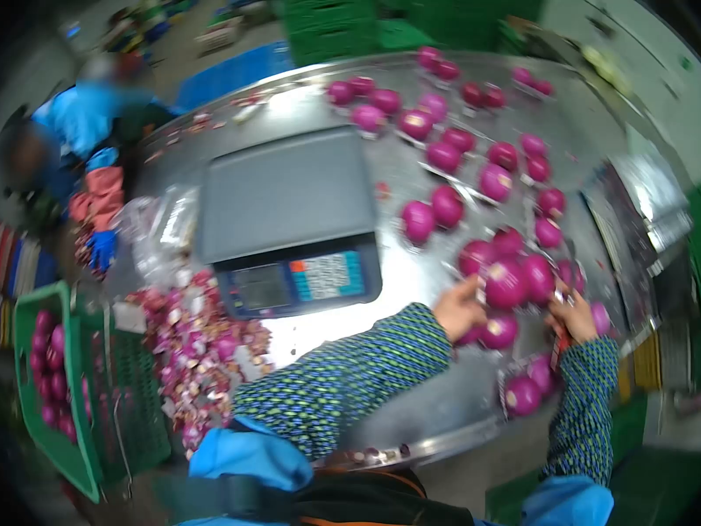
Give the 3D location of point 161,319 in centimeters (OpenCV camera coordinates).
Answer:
(-44.4, 13.3, 50.8)

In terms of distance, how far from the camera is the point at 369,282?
482 mm

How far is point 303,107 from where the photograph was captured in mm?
702

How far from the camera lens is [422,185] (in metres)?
0.594

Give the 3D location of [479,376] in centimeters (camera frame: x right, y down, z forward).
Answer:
(24.0, 21.4, 43.2)

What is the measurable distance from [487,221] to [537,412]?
413 millimetres

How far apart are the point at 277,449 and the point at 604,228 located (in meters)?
0.847

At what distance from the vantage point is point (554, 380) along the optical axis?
0.355 meters

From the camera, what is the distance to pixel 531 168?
0.530 metres

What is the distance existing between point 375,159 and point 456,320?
18.22 inches

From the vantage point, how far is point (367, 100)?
64.3 centimetres

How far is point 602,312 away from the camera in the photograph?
0.398 m

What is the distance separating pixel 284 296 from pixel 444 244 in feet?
1.139

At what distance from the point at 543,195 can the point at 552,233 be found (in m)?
0.093

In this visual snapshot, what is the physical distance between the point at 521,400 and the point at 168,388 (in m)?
0.714

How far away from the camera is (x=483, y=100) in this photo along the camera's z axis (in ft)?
1.957

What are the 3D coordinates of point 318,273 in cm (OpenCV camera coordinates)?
(-5.5, 1.8, 46.6)

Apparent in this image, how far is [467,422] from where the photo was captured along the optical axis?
44.9cm
